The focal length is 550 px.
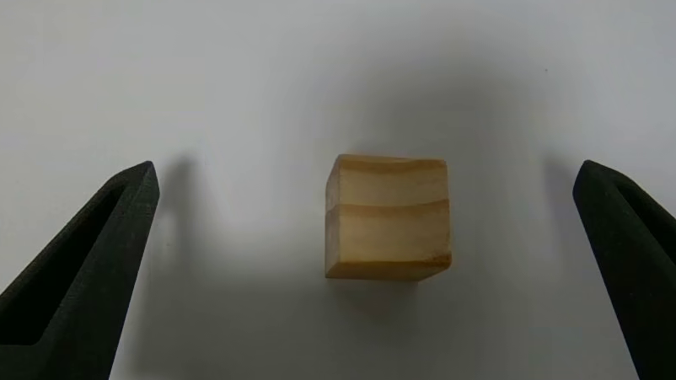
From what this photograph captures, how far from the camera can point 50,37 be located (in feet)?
0.53

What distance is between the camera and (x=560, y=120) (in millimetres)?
190

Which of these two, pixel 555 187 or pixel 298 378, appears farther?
pixel 555 187

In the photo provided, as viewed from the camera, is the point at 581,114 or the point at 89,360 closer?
the point at 89,360

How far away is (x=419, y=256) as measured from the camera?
129 millimetres

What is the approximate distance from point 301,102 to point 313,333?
0.07m

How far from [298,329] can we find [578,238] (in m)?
0.09

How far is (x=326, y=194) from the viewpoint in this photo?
163 millimetres

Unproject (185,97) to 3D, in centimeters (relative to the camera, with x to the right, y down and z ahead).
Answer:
(-4.6, -2.8, 16.6)

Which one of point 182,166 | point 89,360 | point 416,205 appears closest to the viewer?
point 89,360

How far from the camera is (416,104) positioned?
0.18 metres

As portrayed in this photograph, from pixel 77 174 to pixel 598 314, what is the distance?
160mm

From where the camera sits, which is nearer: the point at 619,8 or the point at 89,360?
the point at 89,360

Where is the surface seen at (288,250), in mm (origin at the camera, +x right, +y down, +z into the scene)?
(-14, 17, 157)

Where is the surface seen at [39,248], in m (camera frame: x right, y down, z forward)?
(-0.080, 0.016, 0.144)

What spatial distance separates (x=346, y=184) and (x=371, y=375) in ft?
0.18

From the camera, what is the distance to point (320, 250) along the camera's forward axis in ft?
0.52

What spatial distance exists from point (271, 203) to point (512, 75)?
96mm

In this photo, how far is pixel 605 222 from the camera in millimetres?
114

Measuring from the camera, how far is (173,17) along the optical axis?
0.17 meters

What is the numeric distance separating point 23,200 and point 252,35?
0.08m

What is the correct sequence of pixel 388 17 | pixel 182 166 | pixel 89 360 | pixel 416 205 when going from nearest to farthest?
pixel 89 360 < pixel 416 205 < pixel 182 166 < pixel 388 17

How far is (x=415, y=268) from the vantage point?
0.439 ft
